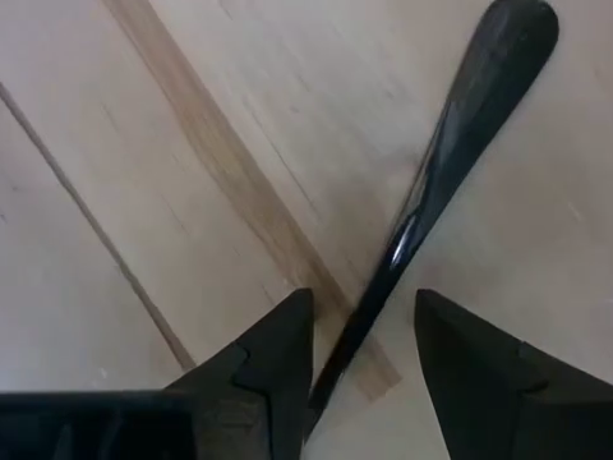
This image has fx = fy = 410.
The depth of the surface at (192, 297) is 110 mm.
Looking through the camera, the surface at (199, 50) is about 108 mm away.
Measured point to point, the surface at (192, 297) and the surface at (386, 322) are 52 mm apart.
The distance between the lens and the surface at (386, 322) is 108 mm.
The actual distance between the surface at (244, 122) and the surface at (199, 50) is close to 22 mm.
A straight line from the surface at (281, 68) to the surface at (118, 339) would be 83 mm long.
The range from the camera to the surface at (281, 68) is 107 mm.
